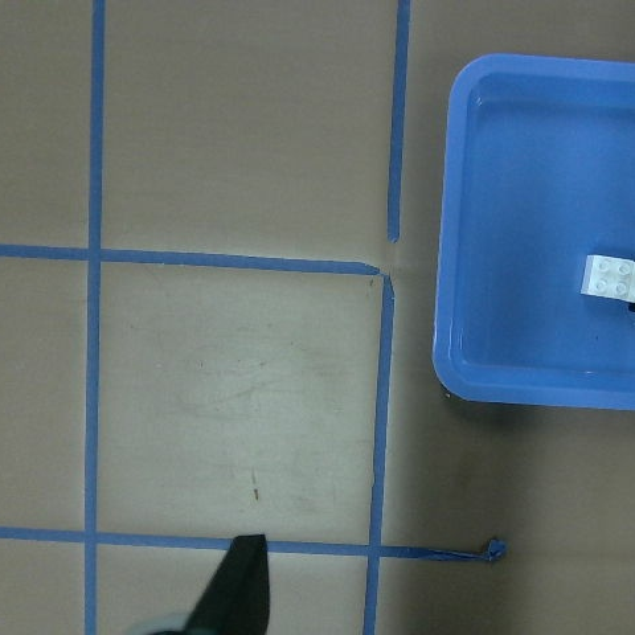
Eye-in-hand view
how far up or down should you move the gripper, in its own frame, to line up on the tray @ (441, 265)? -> up: 2.5 inches
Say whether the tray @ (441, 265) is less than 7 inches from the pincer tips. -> no
